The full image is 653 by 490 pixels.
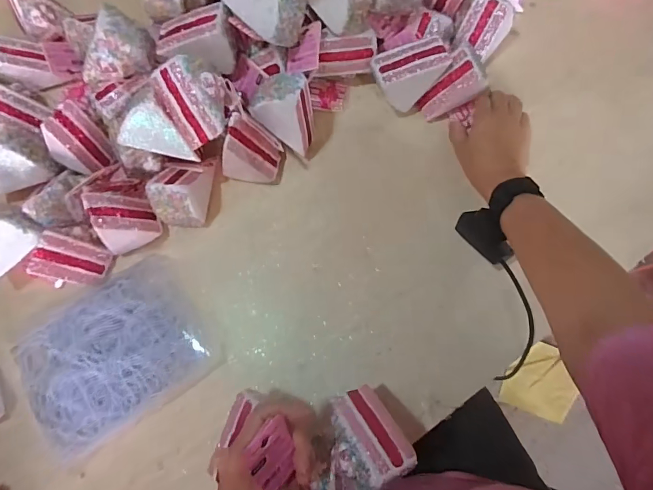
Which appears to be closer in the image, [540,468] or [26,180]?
[26,180]

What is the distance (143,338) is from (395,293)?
1.003 ft

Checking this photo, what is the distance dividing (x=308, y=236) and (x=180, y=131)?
19.3 cm

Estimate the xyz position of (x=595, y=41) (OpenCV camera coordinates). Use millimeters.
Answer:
(364, -276, 539)

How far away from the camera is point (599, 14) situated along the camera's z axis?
1.811 ft

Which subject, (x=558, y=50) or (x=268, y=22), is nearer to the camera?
(x=268, y=22)

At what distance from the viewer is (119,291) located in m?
0.53

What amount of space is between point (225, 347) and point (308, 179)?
23.7 cm

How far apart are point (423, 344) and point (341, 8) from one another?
40.5cm

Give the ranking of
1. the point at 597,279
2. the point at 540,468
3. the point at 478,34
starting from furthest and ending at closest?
the point at 540,468 > the point at 478,34 > the point at 597,279

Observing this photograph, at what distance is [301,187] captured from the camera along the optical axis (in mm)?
560

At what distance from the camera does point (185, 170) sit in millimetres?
538

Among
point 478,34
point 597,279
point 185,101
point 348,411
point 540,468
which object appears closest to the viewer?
point 597,279

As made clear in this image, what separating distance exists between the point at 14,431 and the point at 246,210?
15.14 inches

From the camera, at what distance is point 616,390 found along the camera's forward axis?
27.8cm

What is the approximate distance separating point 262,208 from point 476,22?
0.37 metres

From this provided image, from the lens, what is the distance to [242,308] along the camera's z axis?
0.54 m

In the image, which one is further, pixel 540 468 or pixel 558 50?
pixel 540 468

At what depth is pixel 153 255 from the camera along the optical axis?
56.1 cm

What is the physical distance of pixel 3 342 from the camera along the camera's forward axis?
565mm

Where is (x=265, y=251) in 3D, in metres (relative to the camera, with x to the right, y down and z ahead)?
(-0.077, 0.008, 0.550)

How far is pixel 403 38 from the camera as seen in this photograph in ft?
1.78

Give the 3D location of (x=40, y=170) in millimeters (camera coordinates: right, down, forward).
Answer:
(-358, -94, 562)
